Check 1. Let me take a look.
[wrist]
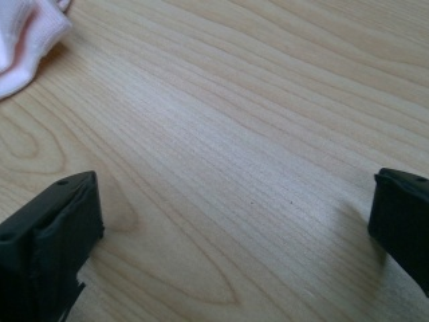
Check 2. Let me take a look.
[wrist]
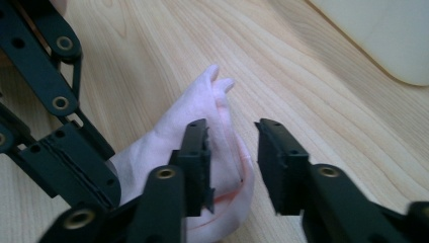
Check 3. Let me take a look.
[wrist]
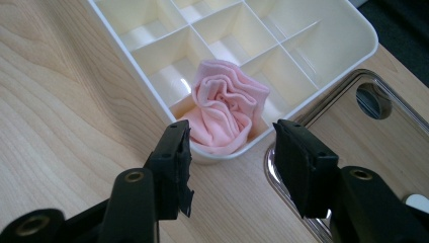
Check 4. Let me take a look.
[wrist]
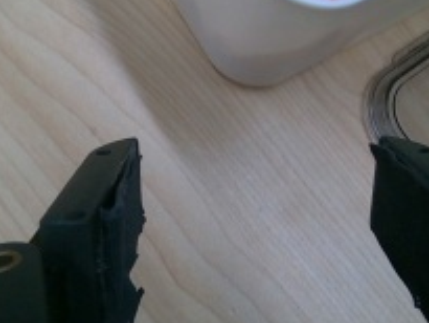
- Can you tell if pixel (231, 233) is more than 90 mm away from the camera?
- Yes.
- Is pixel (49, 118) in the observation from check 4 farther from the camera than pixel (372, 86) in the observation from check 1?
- Yes.
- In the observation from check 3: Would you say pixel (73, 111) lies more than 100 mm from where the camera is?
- Yes.
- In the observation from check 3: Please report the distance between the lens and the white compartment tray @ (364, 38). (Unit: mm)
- 201 mm.
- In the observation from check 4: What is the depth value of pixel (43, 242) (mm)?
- 69 mm.
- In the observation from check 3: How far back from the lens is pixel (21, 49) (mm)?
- 214 mm.
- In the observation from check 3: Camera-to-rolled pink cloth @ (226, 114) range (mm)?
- 171 mm.
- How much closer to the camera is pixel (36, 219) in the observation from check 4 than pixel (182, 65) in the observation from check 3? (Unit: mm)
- 59 mm.
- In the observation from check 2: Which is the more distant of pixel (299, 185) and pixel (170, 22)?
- Pixel (170, 22).
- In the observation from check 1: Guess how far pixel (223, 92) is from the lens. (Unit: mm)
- 124 mm.
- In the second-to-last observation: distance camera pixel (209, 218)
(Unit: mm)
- 195 mm.
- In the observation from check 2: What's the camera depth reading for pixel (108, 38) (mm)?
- 187 mm.
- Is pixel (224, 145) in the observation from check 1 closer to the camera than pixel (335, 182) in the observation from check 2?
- No.
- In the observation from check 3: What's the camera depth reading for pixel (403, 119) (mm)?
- 267 mm.
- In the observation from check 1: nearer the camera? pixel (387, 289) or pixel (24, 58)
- Pixel (387, 289).
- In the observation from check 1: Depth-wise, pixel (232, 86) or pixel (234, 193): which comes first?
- Pixel (234, 193).
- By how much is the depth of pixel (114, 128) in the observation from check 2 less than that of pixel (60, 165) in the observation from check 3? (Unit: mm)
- 45 mm.
